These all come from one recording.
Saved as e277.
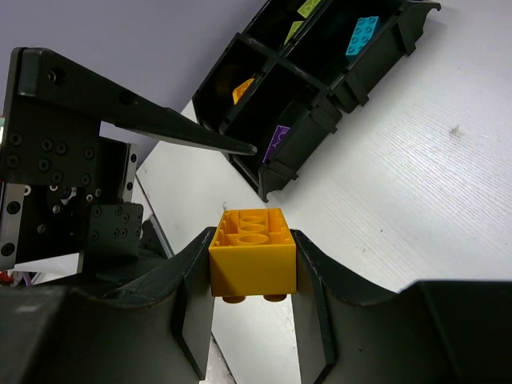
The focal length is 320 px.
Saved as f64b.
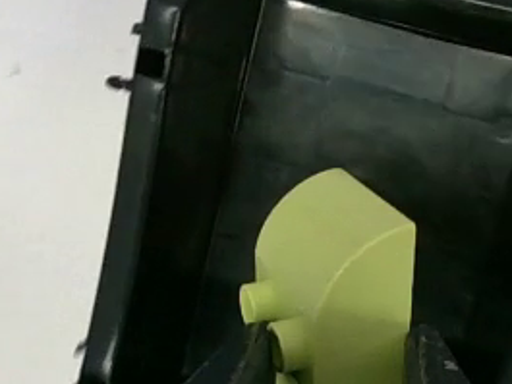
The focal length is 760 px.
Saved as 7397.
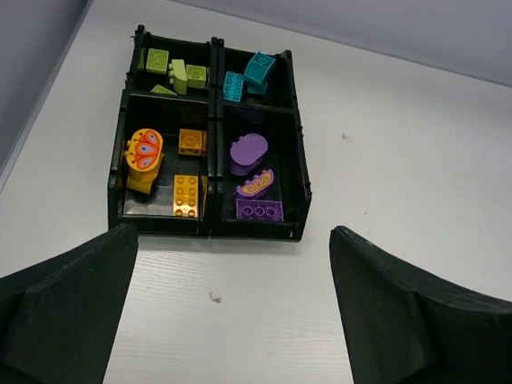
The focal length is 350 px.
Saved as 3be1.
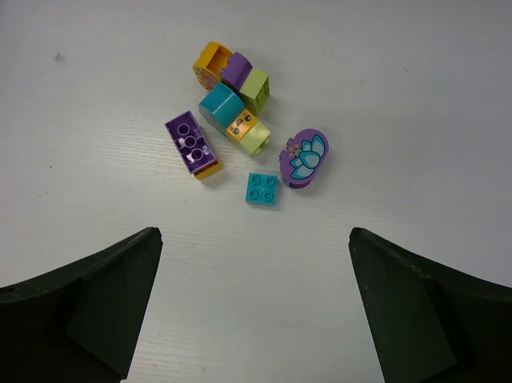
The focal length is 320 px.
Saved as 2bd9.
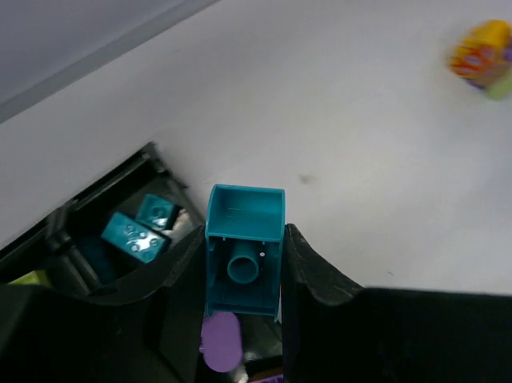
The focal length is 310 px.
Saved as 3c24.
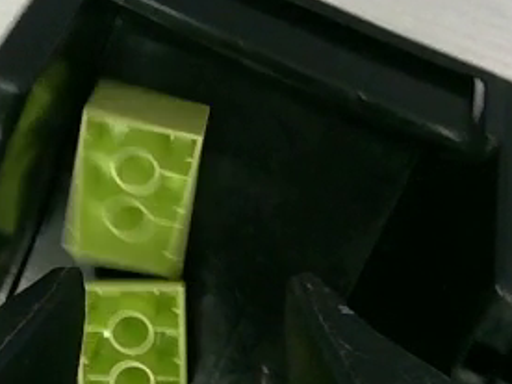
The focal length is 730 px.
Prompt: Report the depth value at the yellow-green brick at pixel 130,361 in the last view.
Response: 210 millimeters.

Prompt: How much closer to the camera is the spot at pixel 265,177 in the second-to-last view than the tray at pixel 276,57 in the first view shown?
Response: 91 millimeters.

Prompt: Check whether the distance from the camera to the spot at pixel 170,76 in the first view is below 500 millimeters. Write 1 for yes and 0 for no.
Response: 0

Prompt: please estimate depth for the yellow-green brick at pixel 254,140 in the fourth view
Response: 335 millimeters.

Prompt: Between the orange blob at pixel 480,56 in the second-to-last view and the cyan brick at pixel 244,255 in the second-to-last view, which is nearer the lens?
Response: The cyan brick.

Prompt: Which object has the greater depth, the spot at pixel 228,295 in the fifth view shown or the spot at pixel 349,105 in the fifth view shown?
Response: The spot at pixel 349,105 in the fifth view shown.

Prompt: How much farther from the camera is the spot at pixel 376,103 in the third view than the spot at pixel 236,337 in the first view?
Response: 213 millimeters.

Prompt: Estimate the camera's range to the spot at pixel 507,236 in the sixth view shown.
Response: 160 millimeters.

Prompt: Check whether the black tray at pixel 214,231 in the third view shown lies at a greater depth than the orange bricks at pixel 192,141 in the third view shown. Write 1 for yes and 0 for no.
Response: 0

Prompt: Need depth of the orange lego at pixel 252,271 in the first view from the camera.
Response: 114 millimeters.

